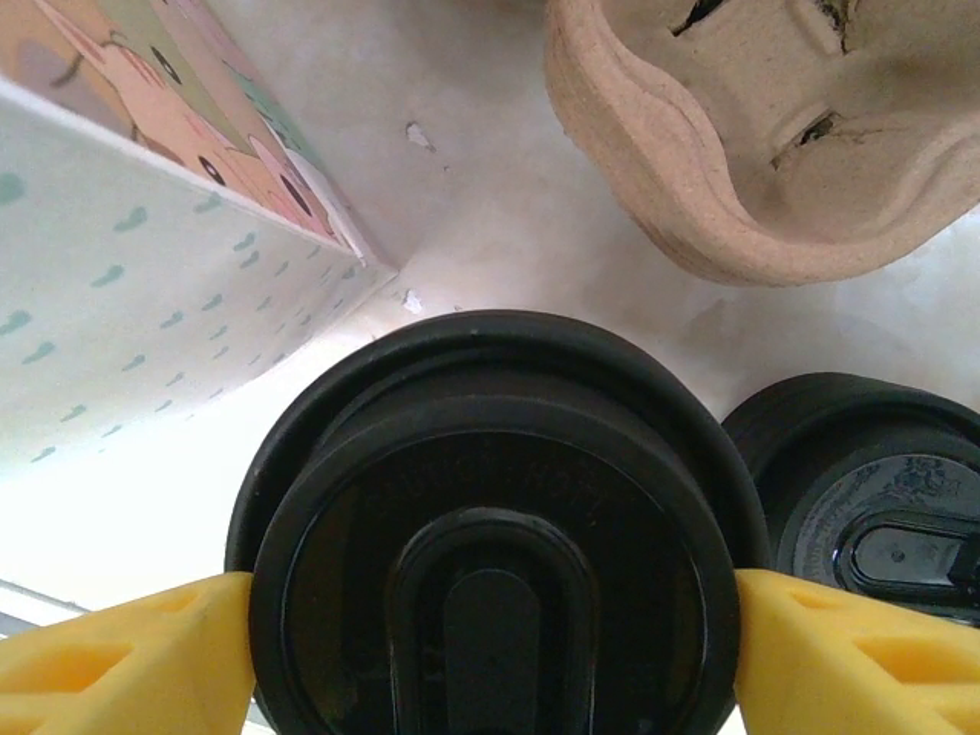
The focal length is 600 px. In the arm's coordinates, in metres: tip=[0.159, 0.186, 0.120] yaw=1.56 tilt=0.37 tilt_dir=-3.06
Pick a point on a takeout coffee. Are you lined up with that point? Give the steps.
Takeout coffee: pixel (498, 536)
Where the gripper would land: (494, 601)
Error right in the picture: about 0.001 m
Error up in the picture: about 0.015 m
Picture right, in the arm's axes = (cos(yaw), sin(yaw)) = (cos(1.56), sin(1.56)) = (0.011, 1.000)
Picture up, in the arm's axes = (-sin(yaw), cos(yaw)) = (-1.000, 0.011)
Move = error right * picture right + error up * picture up = 0.001 * (0.011, 1.000) + 0.015 * (-1.000, 0.011) = (-0.015, 0.001) m
Target = tip + move = (0.159, 0.186) + (-0.015, 0.001) = (0.144, 0.187) m
Distance to move = sqrt((-0.015)^2 + 0.001^2) = 0.015 m
Lined up (within 0.02 m)? 0.015 < 0.02, so yes
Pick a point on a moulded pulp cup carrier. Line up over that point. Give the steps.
Moulded pulp cup carrier: pixel (751, 138)
Where the gripper would land: (494, 601)
Error right in the picture: about 0.065 m
Error up in the picture: about 0.091 m
Picture right, in the arm's axes = (cos(yaw), sin(yaw)) = (cos(1.56), sin(1.56)) = (0.011, 1.000)
Picture up, in the arm's axes = (-sin(yaw), cos(yaw)) = (-1.000, 0.011)
Move = error right * picture right + error up * picture up = 0.065 * (0.011, 1.000) + 0.091 * (-1.000, 0.011) = (-0.090, 0.066) m
Target = tip + move = (0.159, 0.186) + (-0.090, 0.066) = (0.069, 0.252) m
Distance to move = sqrt((-0.090)^2 + 0.066^2) = 0.112 m
Lined up before moving (within 0.02 m)? 0.112 >= 0.02, so no
